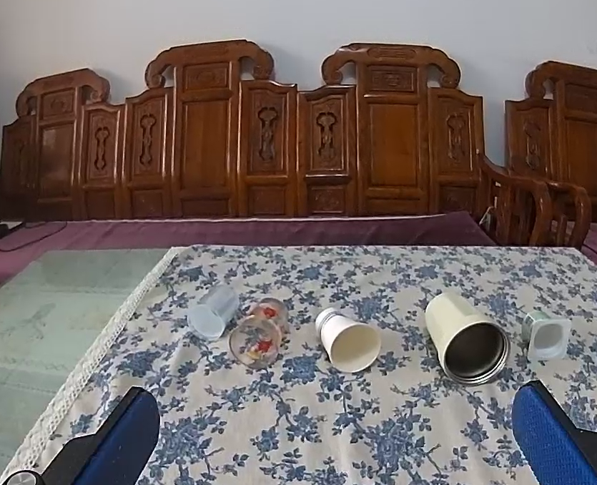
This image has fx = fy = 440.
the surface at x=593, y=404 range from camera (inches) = 17.3
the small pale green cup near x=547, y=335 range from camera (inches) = 21.2
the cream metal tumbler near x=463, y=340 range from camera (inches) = 21.0
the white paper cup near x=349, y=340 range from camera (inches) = 21.7
